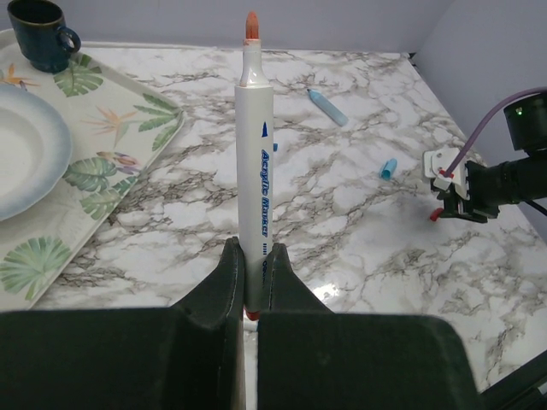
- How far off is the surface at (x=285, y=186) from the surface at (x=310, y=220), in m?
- About 0.068 meters.
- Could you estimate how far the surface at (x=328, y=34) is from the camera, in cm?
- Roughly 74.2 centimeters.
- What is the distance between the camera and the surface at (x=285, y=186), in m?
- 0.535 meters from the camera.
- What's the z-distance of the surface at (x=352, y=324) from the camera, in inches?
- Around 1.3 inches.
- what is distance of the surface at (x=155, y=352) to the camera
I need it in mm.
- 35 millimeters.
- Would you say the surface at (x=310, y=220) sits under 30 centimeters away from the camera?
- no
